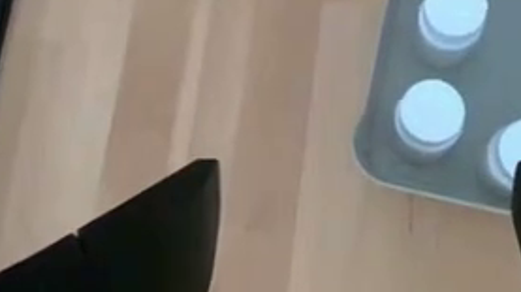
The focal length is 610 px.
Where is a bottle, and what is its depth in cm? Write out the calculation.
Location: (452, 14)
Edges: (418, 14), (482, 30)
Apparent size = √((482 - 418)² + (30 - 14)²) = 66 px
Physical size ≈ 3.8 cm
Distance = focal length × physical size / apparent size = 610 × 3.8 / 66 = 35.1 cm
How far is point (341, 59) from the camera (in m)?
0.433
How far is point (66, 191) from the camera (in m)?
0.435
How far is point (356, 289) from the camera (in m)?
0.394
